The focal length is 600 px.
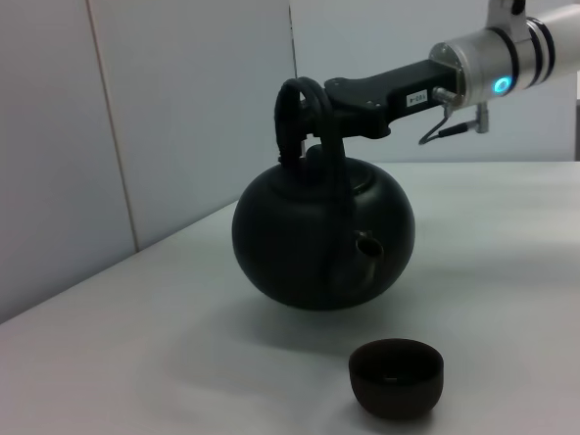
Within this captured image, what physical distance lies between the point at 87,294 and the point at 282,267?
0.26m

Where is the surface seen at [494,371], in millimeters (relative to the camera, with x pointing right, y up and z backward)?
(121, -92, -359)

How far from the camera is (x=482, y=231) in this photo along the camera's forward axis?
587 mm

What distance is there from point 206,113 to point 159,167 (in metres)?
0.11

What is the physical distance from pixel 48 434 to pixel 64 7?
0.39 meters

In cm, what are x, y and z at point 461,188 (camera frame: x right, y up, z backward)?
(21.3, 3.6, -74.5)

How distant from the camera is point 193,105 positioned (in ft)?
2.39

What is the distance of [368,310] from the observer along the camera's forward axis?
45.5 cm

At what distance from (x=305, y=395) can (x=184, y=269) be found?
0.26 metres

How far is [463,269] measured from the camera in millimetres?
506

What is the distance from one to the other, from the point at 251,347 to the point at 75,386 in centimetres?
12.0

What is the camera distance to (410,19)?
0.84 meters

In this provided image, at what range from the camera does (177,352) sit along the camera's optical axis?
42.9 cm

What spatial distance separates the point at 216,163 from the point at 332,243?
1.431 feet

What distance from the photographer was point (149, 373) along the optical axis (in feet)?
1.33

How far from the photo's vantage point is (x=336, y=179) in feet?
1.19

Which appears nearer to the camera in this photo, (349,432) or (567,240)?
(349,432)

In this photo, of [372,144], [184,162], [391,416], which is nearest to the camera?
[391,416]

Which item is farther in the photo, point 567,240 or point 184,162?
point 184,162

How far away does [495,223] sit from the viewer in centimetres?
60.4

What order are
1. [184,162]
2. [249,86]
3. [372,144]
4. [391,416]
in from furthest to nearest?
[372,144]
[249,86]
[184,162]
[391,416]

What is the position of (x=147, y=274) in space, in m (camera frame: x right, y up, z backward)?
(-0.141, -0.057, -0.588)

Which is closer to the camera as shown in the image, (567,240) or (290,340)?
(290,340)
